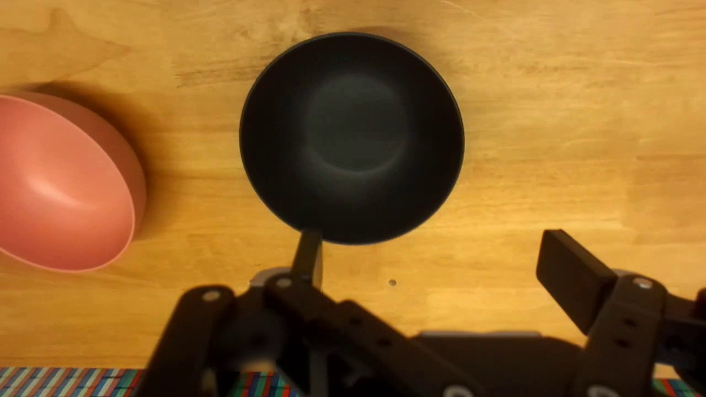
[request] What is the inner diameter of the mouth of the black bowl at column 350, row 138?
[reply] 15.9 cm
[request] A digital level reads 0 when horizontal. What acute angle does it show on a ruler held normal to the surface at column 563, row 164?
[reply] 90°
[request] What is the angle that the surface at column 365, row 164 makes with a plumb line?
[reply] 80°
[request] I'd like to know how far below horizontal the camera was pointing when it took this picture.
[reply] 61°
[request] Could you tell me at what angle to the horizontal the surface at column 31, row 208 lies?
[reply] 57°
